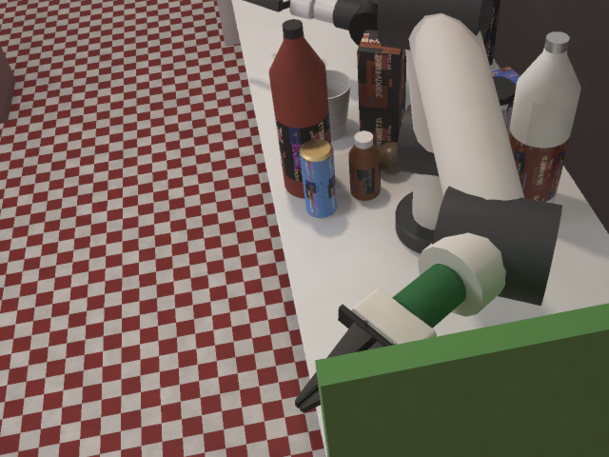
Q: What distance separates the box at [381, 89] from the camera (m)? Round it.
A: 1.21 m
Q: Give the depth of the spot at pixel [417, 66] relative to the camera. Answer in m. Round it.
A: 0.76 m
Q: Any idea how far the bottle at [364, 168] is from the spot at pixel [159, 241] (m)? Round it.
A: 1.03 m
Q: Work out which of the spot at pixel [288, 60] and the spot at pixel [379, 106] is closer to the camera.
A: the spot at pixel [288, 60]
